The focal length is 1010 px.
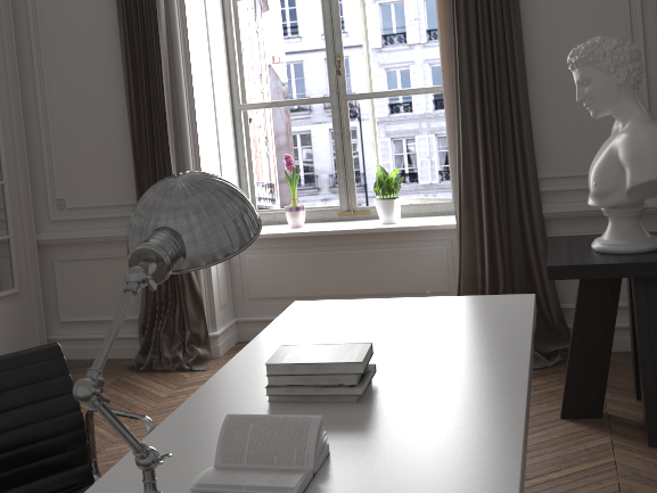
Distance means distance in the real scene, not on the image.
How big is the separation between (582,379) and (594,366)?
0.27 ft

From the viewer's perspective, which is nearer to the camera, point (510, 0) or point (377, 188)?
point (510, 0)

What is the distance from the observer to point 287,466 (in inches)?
86.2

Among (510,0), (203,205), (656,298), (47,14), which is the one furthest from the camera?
(47,14)

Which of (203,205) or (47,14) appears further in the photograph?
(47,14)

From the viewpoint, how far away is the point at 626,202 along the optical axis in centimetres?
428

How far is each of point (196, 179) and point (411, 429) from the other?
108 cm

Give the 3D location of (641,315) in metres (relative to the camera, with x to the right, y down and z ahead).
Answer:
(1.27, 0.28, 4.29)

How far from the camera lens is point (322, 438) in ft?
7.41

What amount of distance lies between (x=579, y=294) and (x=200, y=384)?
2.16 meters

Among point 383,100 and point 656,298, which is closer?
point 656,298

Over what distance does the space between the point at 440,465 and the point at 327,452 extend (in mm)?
254

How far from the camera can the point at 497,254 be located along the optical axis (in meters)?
5.59

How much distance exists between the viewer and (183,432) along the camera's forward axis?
252 centimetres

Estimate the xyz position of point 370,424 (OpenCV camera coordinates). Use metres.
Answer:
(0.10, 0.42, 2.48)

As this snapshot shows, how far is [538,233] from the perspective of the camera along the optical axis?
5539 millimetres

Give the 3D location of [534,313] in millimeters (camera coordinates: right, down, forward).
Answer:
(692, 222, 3514)

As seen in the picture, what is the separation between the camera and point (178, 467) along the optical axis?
2285 mm

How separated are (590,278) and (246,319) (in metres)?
2.77

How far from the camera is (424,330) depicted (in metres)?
3.33

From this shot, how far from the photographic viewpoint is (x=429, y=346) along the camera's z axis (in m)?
3.14

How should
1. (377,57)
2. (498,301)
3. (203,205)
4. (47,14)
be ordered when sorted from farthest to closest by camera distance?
(377,57) > (47,14) > (498,301) > (203,205)

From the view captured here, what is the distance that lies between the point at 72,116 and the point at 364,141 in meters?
3.75
